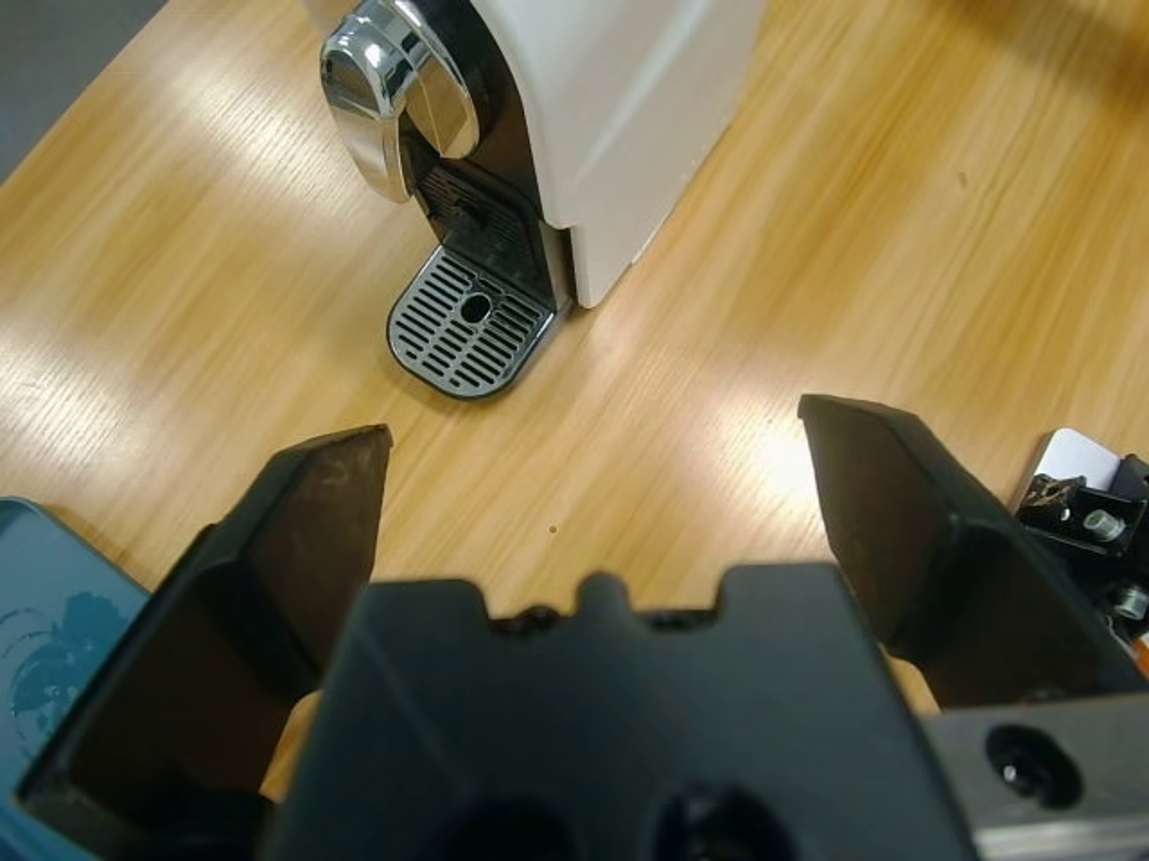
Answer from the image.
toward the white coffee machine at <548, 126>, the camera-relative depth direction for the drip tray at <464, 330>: closer
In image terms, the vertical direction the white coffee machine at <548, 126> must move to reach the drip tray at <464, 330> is down.
